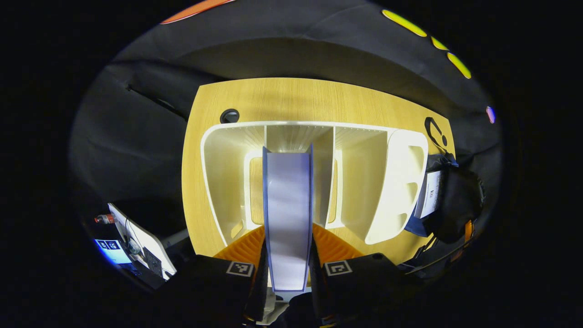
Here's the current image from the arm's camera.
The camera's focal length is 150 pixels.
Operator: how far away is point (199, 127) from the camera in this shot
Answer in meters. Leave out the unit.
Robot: 0.317
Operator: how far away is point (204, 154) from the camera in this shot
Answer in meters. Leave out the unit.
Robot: 0.151
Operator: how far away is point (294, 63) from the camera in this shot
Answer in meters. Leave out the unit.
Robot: 0.283
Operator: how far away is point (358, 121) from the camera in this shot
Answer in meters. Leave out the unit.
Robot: 0.347
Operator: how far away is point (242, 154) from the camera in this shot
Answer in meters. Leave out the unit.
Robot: 0.294
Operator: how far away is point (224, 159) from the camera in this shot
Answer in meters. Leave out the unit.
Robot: 0.212
